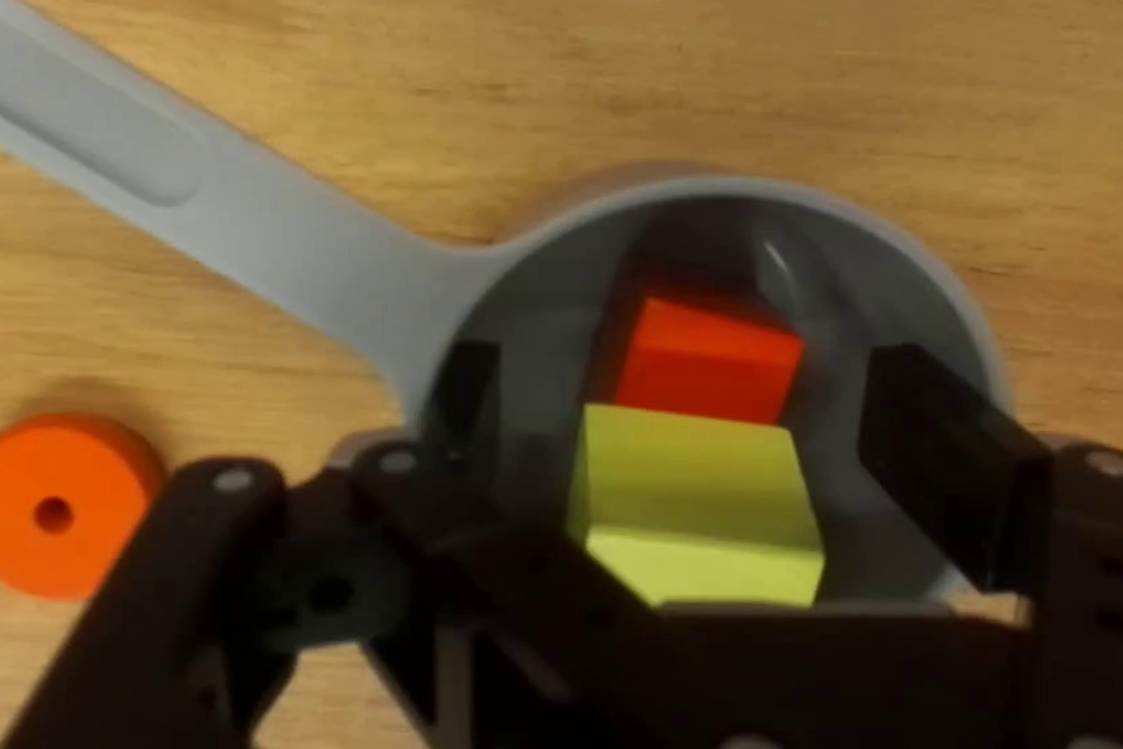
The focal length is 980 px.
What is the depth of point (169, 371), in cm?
19.7
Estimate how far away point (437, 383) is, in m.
0.14
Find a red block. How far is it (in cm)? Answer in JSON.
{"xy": [710, 363], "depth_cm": 16.9}
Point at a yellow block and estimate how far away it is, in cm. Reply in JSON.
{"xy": [697, 499], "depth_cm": 15.1}
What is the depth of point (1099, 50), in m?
0.20
